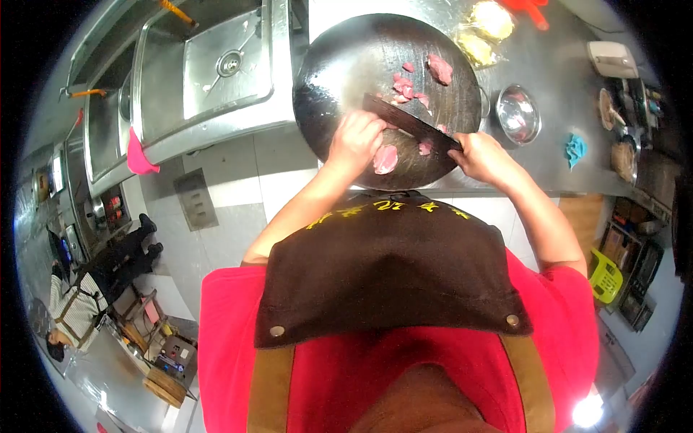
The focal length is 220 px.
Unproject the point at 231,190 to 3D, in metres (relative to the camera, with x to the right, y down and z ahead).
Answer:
(-0.766, -0.232, 1.246)

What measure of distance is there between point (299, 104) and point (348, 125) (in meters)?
0.112

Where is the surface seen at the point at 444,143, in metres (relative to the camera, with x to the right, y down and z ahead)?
(0.180, -0.162, 0.385)

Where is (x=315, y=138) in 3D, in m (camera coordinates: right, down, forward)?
(-0.068, -0.164, 0.384)

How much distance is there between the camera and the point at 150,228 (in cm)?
128.3

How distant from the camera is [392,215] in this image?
234mm

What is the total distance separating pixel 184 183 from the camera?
48.00 inches

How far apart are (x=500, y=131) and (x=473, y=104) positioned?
0.442 ft

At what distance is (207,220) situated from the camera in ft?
4.370

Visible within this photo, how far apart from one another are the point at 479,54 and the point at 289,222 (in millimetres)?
532

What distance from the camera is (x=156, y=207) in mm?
1241

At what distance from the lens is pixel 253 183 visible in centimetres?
125.2

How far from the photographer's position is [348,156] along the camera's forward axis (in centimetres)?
34.1

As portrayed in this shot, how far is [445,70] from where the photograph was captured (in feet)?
1.011

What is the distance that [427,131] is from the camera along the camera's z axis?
14.83 inches

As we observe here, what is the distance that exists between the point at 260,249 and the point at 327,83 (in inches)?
12.16

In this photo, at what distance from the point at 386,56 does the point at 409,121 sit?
13.7 centimetres
